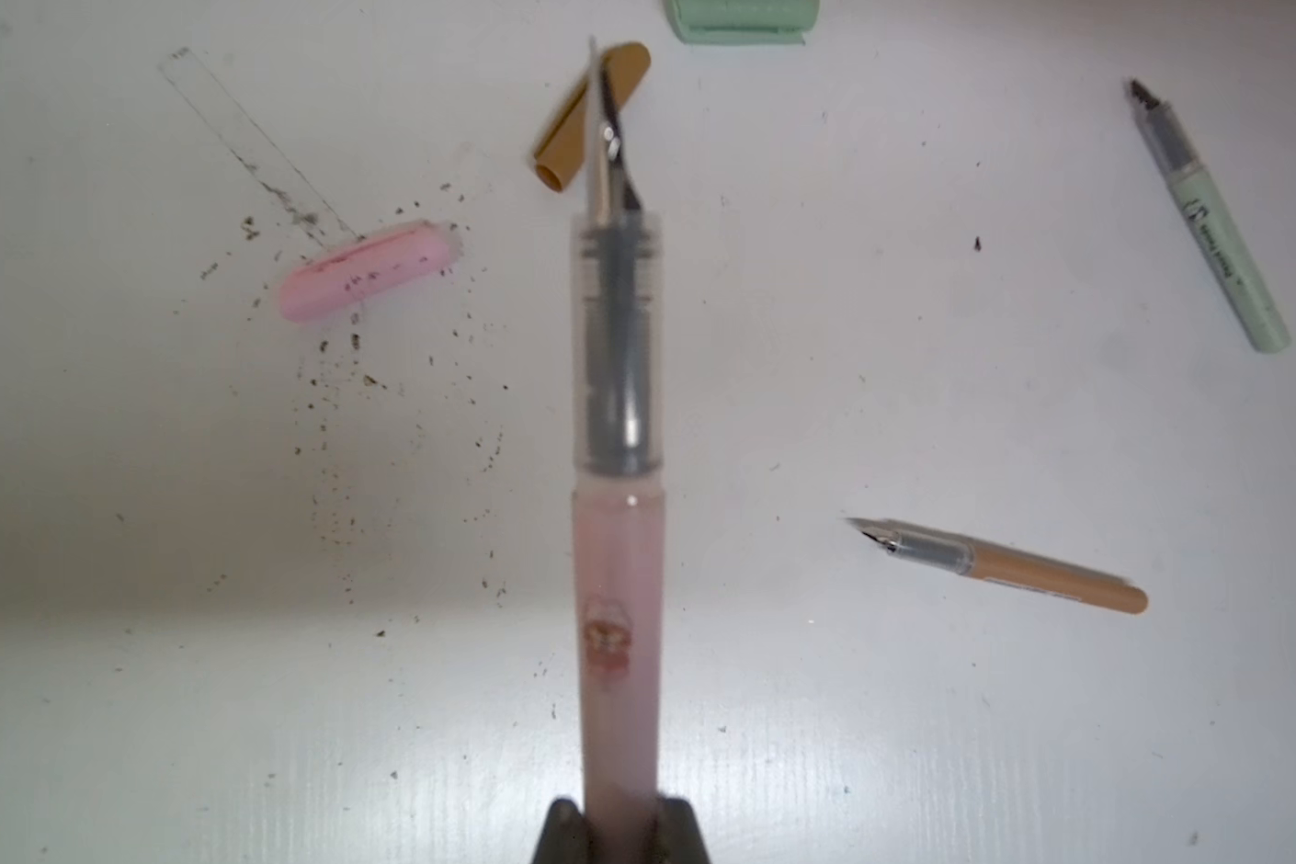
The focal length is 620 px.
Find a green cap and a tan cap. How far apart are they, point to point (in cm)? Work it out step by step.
Green cap: at (743, 15), depth ≈ 23.0 cm
Tan cap: at (566, 146), depth ≈ 21.8 cm
Gap in the image plane ≈ 8.4 cm
Depth gap = 23.0 − 21.8 = 1.2 cm
Straight-line distance = √(gap in the image plane² + depth gap²) = √(8.4² + 1.2²) = 8.5 cm
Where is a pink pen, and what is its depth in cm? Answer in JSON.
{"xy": [619, 605], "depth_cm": 7.8}
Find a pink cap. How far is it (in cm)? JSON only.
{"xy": [366, 272], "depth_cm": 20.5}
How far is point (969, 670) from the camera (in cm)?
23.8
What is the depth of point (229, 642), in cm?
20.3
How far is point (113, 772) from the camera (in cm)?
19.6
